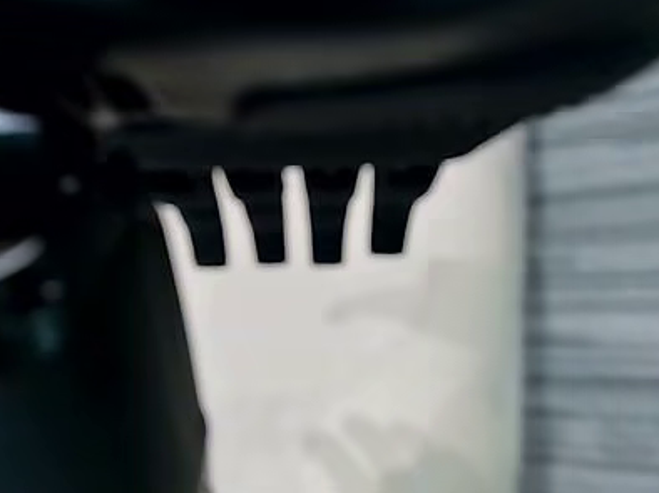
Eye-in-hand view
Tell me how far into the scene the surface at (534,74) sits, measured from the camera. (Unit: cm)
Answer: Looks like 6.2 centimetres.
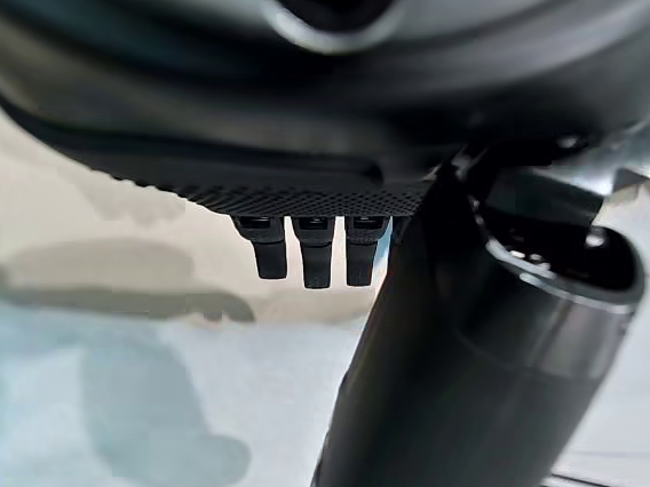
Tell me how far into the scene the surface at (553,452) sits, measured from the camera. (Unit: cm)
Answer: Looks like 6.2 centimetres.
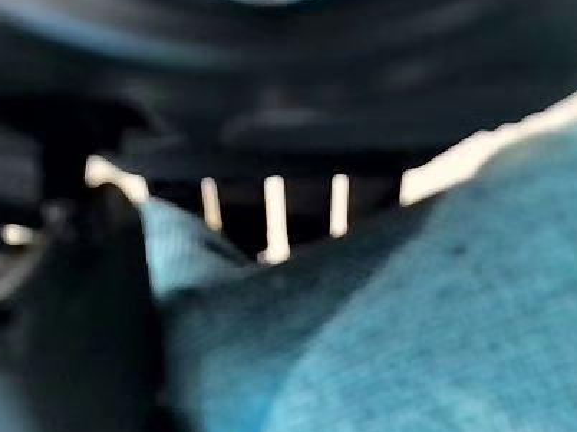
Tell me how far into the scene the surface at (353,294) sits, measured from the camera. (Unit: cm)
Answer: Looks like 9.5 centimetres.
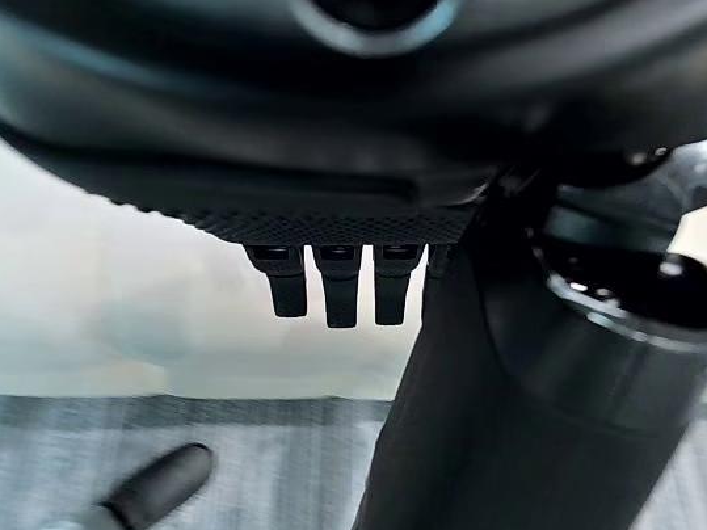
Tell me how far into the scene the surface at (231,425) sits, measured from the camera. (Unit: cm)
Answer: Looks like 59.0 centimetres.
